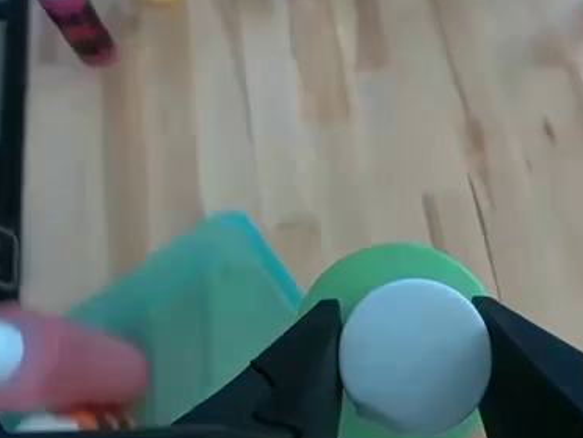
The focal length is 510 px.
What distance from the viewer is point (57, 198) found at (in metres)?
0.439

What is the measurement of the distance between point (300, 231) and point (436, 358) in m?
0.329

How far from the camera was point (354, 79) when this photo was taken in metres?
0.460

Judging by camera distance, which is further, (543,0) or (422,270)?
(543,0)

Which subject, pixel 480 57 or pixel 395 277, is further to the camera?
pixel 480 57

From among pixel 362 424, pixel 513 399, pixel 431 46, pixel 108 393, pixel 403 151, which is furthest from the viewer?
pixel 431 46

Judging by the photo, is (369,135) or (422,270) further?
(369,135)

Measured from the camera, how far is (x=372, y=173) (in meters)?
0.426

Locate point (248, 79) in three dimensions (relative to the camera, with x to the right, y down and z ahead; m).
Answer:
(-0.036, -0.123, 0.467)

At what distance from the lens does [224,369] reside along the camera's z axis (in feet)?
1.246

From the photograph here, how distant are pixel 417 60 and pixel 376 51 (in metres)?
0.039

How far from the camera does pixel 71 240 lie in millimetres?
426

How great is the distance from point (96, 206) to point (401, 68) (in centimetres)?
28.6

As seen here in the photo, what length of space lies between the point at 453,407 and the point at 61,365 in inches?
9.24

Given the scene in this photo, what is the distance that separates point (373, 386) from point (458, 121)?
393mm

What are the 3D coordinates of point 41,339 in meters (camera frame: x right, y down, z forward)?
(-0.117, 0.058, 0.260)

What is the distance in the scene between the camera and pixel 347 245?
0.405 m

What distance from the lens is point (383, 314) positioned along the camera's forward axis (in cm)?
8.8

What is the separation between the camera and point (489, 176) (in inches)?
16.38

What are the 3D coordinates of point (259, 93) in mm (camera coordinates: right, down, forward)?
(-26, -110, 461)

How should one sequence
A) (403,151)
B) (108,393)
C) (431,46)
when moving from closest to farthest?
1. (108,393)
2. (403,151)
3. (431,46)

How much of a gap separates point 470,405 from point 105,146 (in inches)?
16.64

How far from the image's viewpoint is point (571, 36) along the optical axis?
45.9 centimetres
